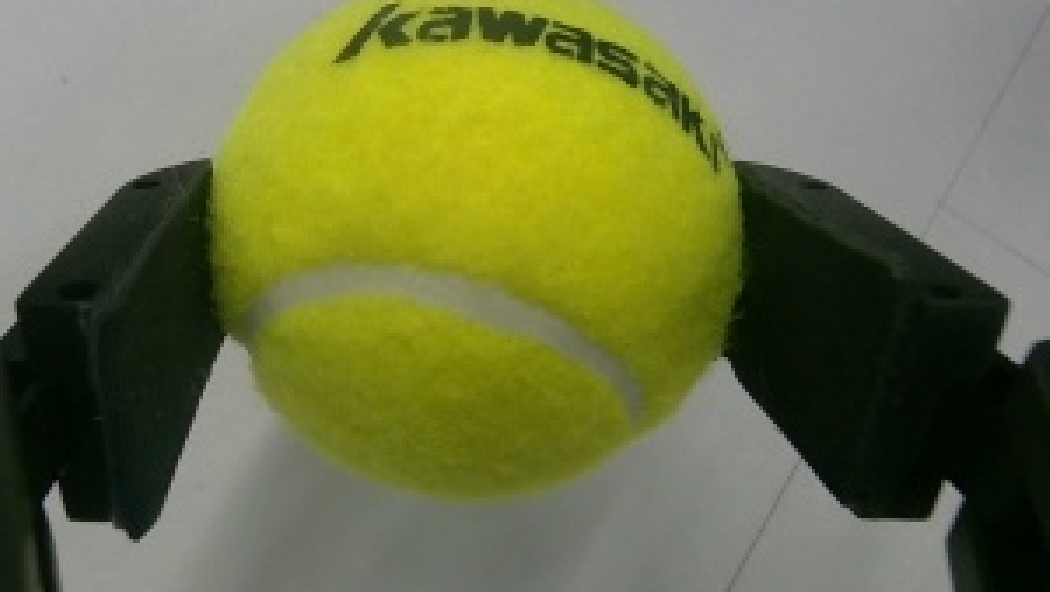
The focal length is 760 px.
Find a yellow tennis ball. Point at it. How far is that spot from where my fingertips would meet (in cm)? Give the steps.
Where the fingertips would meet: at (453, 247), depth ≈ 10.8 cm
Yellow tennis ball: at (474, 236), depth ≈ 8.1 cm
Ahead = object depth - fingertip depth = 8.1 - 10.8 = -2.7 cm
Right of the fingertips ≈ 0.1 cm
Down from the fingertips ≈ 0.0 cm
Straight-line distance = √(ahead² + right² + down²) = √((-2.7)² + 0.1² + 0.0²) = 2.7 cm
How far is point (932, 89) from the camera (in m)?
0.20
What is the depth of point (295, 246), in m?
0.09
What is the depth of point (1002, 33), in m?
0.20
